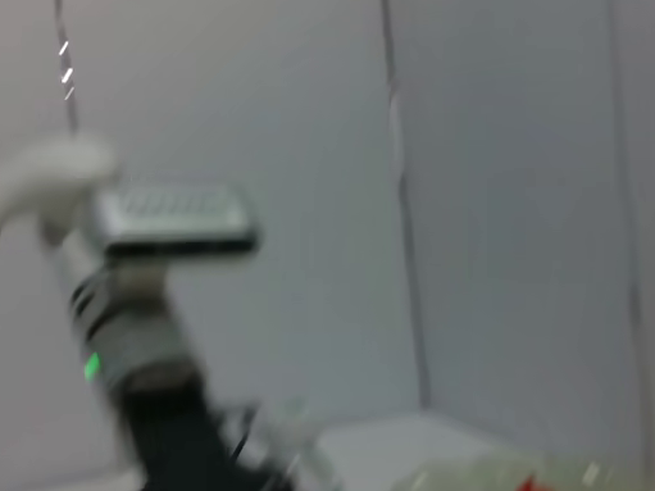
> How far away does pixel (331, 53) sit from the point where this was shot?
39.2 inches
> How far away does pixel (83, 37) sit from the point where this was shot?
34.8 inches
> How far away does pixel (5, 132) sit from the point where this was shot?
33.6 inches
> How far away does pixel (564, 46) sit from the point where this was shot?
28.6 inches
> How far away does pixel (626, 155) sit from the point where this was shot?
26.3 inches
